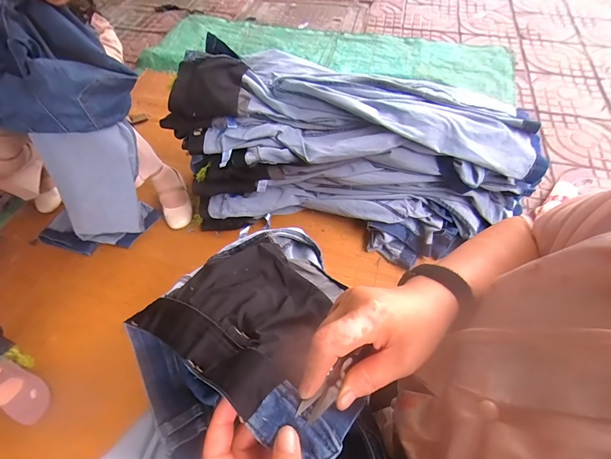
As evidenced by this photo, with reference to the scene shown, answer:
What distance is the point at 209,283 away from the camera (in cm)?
36.4

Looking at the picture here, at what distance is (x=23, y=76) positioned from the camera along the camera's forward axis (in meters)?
0.647

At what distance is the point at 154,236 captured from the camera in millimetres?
1033

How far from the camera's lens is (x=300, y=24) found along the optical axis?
160.2 centimetres

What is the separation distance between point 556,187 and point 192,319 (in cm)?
122.3

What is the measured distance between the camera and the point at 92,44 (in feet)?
2.309

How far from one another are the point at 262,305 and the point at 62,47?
77.8 cm

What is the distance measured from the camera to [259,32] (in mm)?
1563

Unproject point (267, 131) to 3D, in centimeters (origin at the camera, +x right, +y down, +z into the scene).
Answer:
(-10.2, -25.9, 83.3)

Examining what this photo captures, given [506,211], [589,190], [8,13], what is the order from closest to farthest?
[8,13] → [506,211] → [589,190]

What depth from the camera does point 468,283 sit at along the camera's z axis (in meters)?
0.292

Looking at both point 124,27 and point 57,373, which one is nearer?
point 57,373

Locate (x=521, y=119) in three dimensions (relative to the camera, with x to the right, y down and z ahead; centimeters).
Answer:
(56.6, -28.7, 82.1)

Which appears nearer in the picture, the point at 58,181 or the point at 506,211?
the point at 58,181

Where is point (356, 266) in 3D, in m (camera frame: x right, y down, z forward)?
(0.161, 0.115, 0.983)

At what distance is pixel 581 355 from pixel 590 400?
0.085ft

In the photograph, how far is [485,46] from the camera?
1.468m

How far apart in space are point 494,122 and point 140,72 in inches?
59.87

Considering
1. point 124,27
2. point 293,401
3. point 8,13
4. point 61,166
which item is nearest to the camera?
point 293,401

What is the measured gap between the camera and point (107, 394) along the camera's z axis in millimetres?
813

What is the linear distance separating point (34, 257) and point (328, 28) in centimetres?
158.1

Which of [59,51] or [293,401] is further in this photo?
[59,51]

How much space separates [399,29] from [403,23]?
0.093 ft
